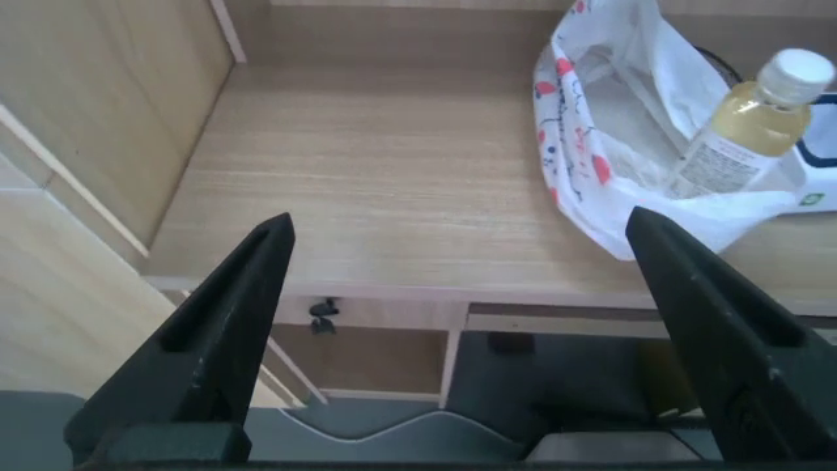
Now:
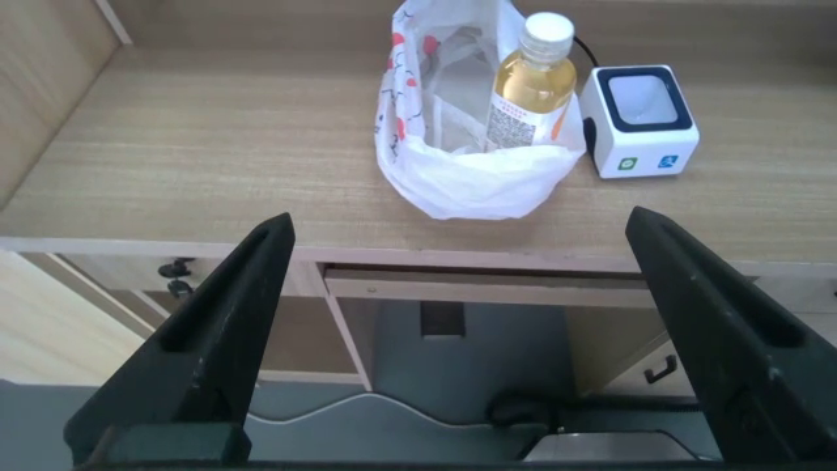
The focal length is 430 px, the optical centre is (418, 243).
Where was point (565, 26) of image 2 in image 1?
[823, 65]
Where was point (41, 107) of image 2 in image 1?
[176, 134]
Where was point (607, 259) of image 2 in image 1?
[801, 305]
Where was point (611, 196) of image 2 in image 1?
[786, 235]
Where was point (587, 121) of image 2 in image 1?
hidden
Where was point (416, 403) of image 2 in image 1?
[490, 422]
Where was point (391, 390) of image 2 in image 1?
[463, 408]
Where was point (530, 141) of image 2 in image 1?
[742, 183]
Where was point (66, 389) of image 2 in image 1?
hidden
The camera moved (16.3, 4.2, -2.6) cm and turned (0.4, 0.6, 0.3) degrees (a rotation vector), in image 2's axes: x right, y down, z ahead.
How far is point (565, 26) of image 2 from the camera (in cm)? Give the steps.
In image 1: (823, 65)
Lens distortion: small
With the camera's turn undone = (823, 65) rotated by (-0.4, -0.6, -0.3) degrees = (813, 68)
Parallax in x = 813 - 565 = 248 px
Pixels from centre = 813 - 418 = 395 px
Depth = (focal length * move right - pixels from centre * move ahead) / parallax = (430 * 16.3 - 395 * (-2.6)) / 248 = (7009 - (-1027)) / 248 = 8036 / 248 = 32.4 cm
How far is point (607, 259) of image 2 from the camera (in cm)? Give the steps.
In image 1: (801, 305)
Lens distortion: small
With the camera's turn undone = (801, 305) rotated by (-0.4, -0.6, -0.3) degrees = (794, 306)
Parallax in x = 794 - 607 = 187 px
Pixels from centre = 794 - 418 = 376 px
Depth = (focal length * move right - pixels from centre * move ahead) / parallax = (430 * 16.3 - 376 * (-2.6)) / 187 = (7009 - (-977.6)) / 187 = 7986.6 / 187 = 42.7 cm
